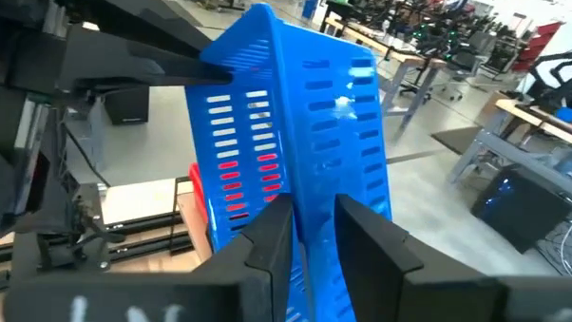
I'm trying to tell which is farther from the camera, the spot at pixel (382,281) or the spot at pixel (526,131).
The spot at pixel (526,131)
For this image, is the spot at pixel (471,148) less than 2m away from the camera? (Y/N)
N
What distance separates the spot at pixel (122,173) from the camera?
1.74m
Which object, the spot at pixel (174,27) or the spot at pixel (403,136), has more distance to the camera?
The spot at pixel (403,136)
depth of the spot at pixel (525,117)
2.25m
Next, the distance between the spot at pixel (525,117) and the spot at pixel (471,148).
0.51m
